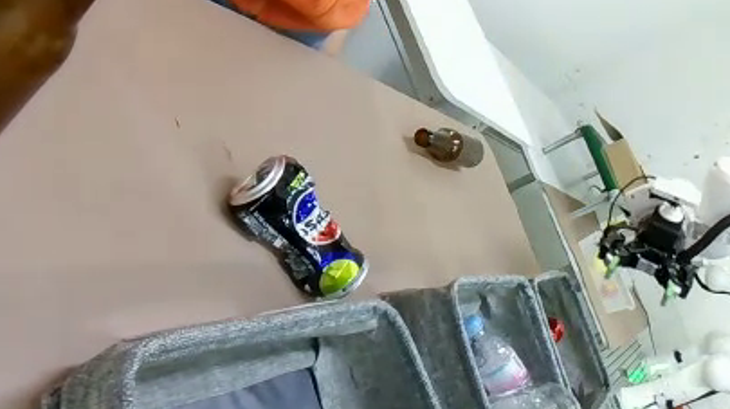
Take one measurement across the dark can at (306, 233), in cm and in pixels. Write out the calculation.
Real size ≈ 12.9 cm
Edge pixels: (250, 177), (357, 284)
Size in pixels = √((357 − 250)² + (284 − 177)²) = 151 px
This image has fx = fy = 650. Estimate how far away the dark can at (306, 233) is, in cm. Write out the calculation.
Depth = focal length × real size / size in pixels = 650 × 12.9 / 151 = 55.5 cm
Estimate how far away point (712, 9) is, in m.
3.395
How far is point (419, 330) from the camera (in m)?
0.571
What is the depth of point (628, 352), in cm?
258.4
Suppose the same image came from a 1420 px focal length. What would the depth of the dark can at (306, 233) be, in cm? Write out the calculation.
Depth = focal length × real size / size in pixels = 1420 × 12.9 / 151 = 121.3 cm
